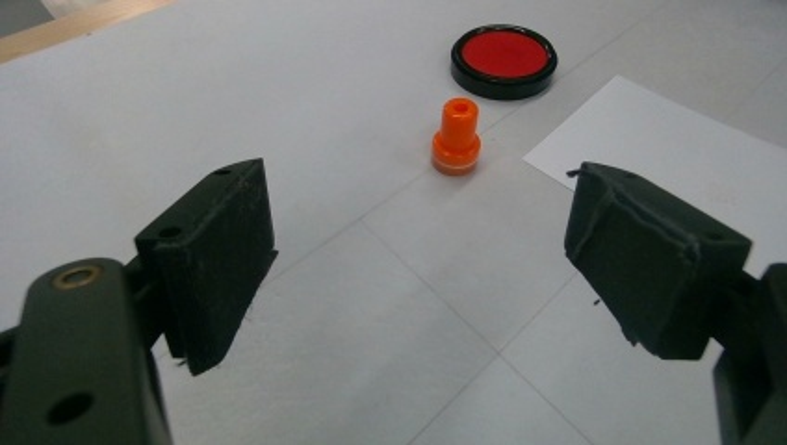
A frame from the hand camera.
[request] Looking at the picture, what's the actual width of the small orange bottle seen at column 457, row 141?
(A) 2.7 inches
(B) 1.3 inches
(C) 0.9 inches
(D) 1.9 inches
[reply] C
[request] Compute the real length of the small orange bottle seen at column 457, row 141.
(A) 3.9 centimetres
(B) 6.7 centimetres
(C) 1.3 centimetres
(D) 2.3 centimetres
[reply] A
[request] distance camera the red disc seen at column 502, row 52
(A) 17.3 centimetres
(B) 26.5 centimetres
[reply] B
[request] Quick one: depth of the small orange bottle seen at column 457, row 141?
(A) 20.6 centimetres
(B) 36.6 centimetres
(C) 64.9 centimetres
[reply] A
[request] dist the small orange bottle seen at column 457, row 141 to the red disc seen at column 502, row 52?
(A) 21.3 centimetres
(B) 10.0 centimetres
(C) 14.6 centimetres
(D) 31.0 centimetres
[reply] B
